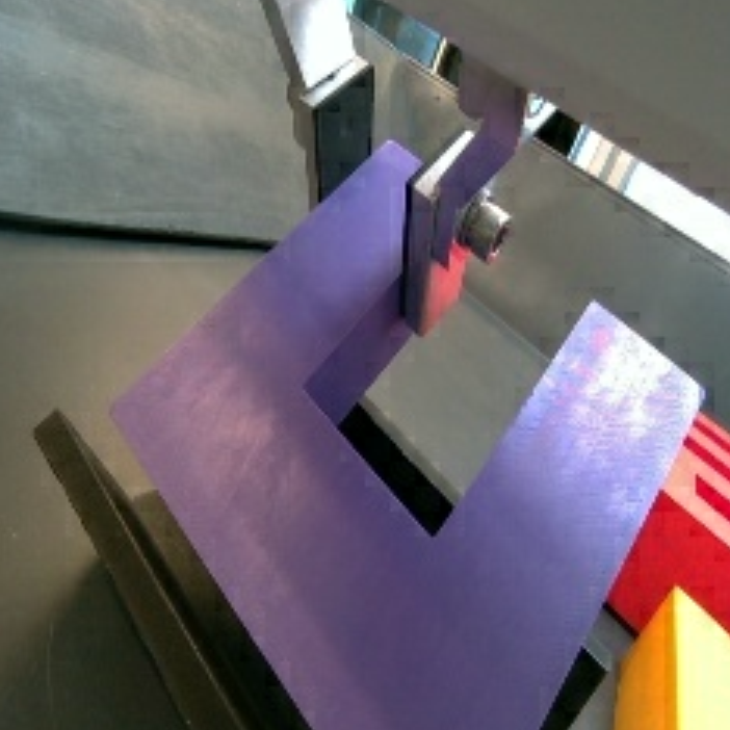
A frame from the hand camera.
In this picture, how far from the camera is point x=388, y=641? Tell me briefly.
=> Maybe 13.0 centimetres.
How much distance lies between point x=388, y=641 and point x=494, y=291, point to point? Answer in a sentence.
=> The distance is about 46.0 centimetres.
the depth at point x=101, y=316? Tell me briefly.
=> Depth: 21.3 centimetres.
Is point x=26, y=641 further away from the camera than point x=494, y=291?
=> No
Looking at this photo, what's the depth of point x=597, y=522? Tell me briefly.
=> Somewhere near 14.4 centimetres.
Report the depth value at point x=466, y=166. Answer in a sentence.
=> It's roughly 15.6 centimetres from the lens.
